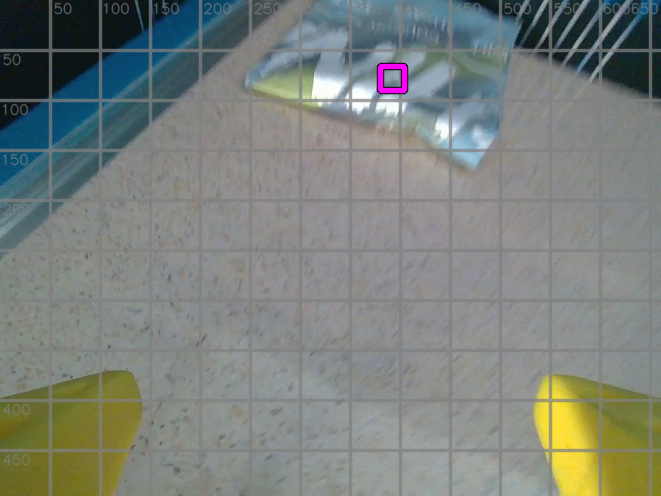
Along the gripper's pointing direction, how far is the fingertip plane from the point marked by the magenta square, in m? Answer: 0.311 meters
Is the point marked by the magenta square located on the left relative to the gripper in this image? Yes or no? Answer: no
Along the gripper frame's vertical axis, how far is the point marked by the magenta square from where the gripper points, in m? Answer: up 0.046 meters
